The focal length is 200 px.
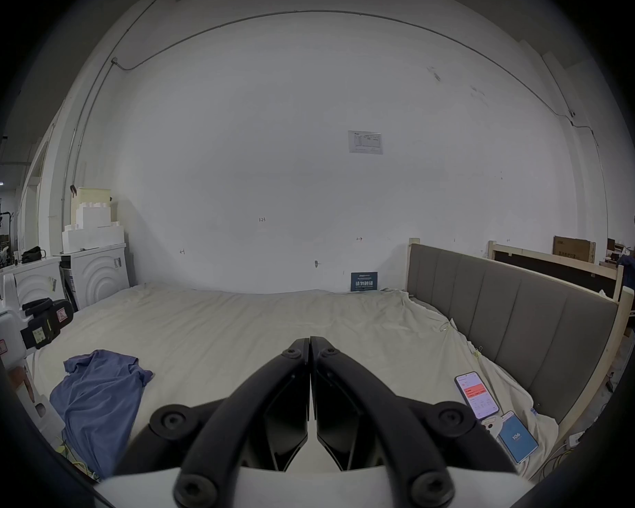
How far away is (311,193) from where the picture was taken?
3.831 ft

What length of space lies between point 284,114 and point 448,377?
61.90 inches

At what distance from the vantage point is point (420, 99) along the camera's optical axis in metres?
1.054

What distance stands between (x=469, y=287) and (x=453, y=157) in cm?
111.4

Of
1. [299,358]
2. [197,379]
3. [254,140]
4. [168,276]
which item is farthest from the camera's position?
[168,276]

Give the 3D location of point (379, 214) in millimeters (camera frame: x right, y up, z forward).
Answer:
(394, 250, 1187)

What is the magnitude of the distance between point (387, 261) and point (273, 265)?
0.736 m

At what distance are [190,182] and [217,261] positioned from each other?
2.018ft

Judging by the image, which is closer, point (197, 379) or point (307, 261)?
point (197, 379)

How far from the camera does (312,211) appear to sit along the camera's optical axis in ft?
3.883

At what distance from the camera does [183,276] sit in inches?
48.62

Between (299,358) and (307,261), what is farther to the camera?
(307,261)

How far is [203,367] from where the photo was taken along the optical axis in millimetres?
463

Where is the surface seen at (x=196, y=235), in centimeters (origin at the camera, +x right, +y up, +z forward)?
(-84.5, 13.2, 119.7)

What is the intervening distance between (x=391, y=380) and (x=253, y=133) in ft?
4.812

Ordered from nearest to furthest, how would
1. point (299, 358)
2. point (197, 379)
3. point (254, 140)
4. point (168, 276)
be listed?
point (299, 358) → point (197, 379) → point (254, 140) → point (168, 276)

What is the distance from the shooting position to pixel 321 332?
715mm

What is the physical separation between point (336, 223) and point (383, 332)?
71.9 centimetres

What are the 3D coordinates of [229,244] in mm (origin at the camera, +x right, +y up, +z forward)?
(-582, 63, 1207)

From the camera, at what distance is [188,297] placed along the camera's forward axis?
3.309 ft

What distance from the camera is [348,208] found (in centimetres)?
118.1

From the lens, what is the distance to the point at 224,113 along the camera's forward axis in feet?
3.503
